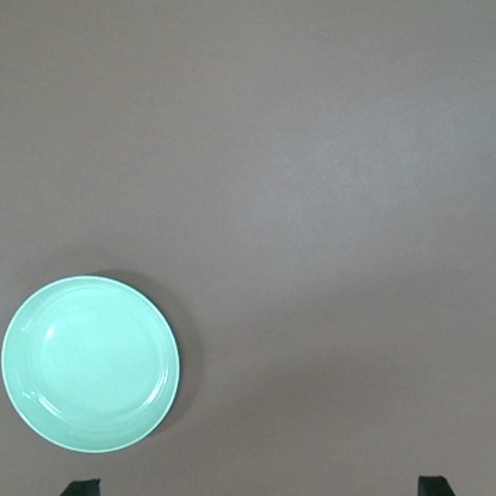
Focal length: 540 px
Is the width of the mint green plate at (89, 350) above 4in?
yes
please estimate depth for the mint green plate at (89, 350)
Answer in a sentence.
From the lens, the mint green plate at (89, 350) is about 60.9cm away.
